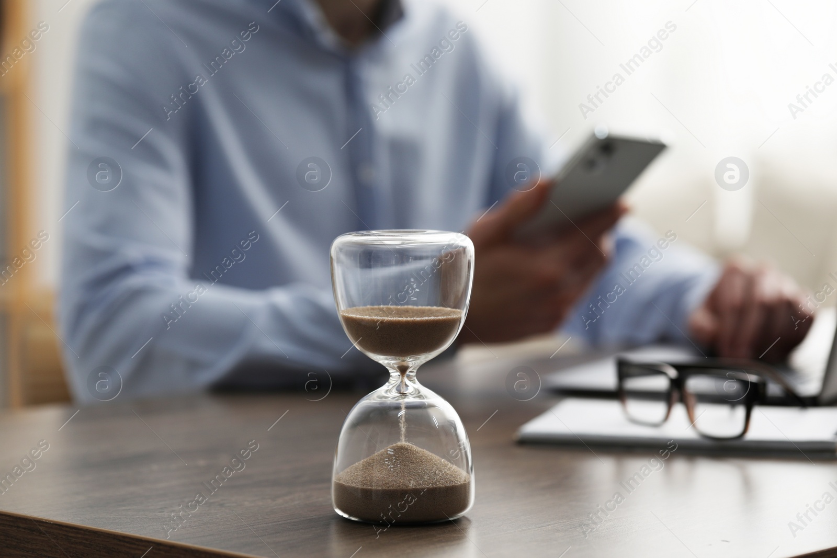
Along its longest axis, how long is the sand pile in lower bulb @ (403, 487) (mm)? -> 52 millimeters
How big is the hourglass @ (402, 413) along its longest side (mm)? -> 111 millimeters
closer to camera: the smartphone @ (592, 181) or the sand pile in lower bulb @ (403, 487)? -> The sand pile in lower bulb
